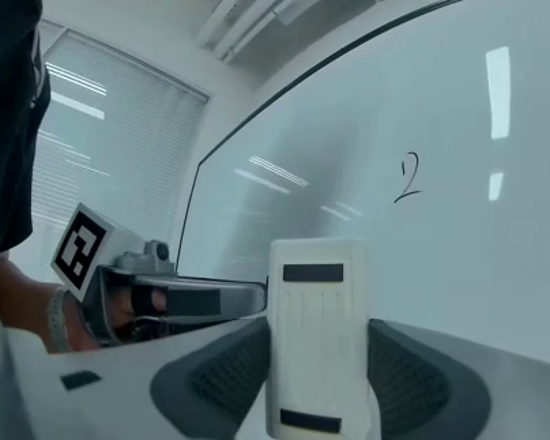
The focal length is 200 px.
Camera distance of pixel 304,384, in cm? Its depth is about 8.2 cm.
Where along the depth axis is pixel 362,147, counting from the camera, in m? Roughly 0.235 m from the viewpoint.
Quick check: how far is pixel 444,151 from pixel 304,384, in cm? Roughly 22.2 cm in a straight line.
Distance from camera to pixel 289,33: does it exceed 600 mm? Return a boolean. true
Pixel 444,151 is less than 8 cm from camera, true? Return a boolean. false
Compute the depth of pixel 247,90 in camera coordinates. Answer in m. Close to 1.475 m.
